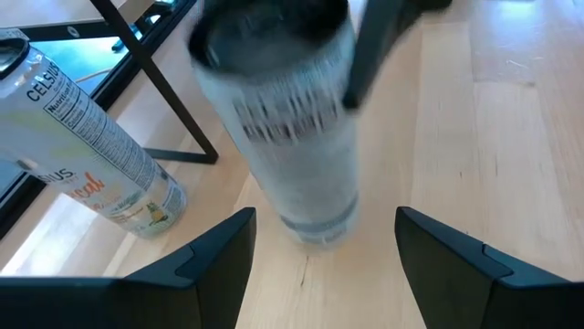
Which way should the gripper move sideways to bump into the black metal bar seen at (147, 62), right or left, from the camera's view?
left
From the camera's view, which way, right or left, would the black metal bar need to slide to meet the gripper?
right
